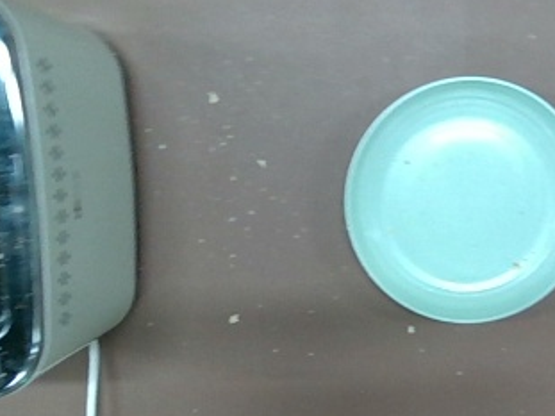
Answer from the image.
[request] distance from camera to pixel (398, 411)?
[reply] Depth: 58.5 cm.
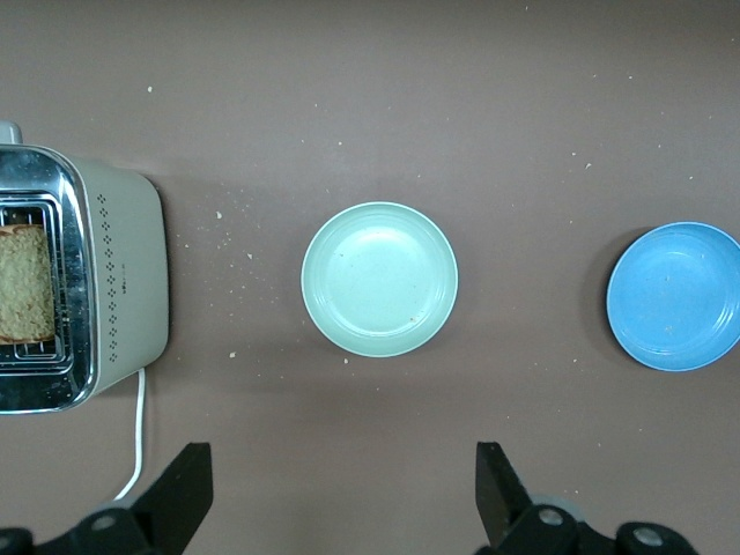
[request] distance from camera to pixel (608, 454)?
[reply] Depth: 62.1 cm.
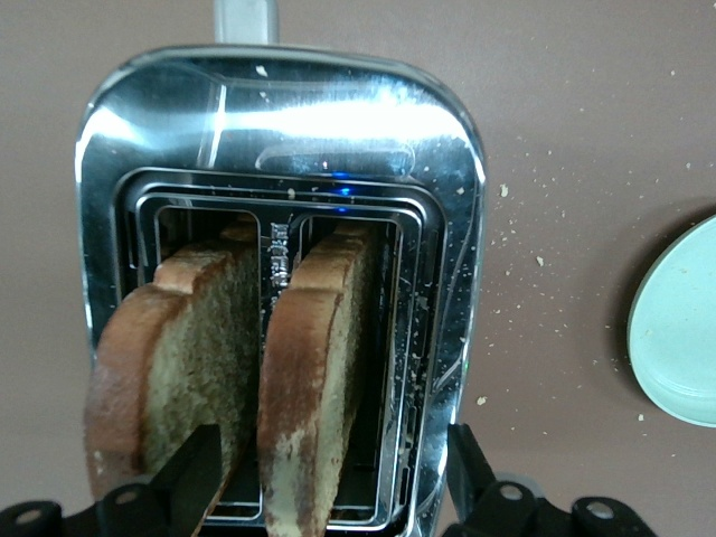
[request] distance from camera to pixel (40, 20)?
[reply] Depth: 29.2 cm.
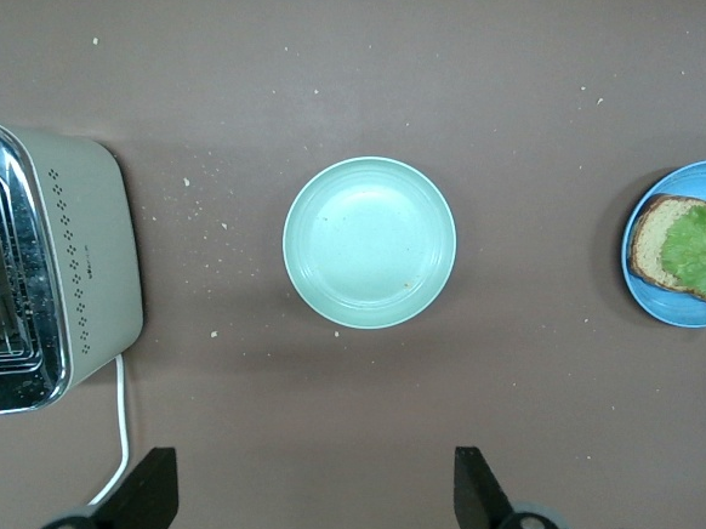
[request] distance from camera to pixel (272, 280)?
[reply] Depth: 56.6 cm.
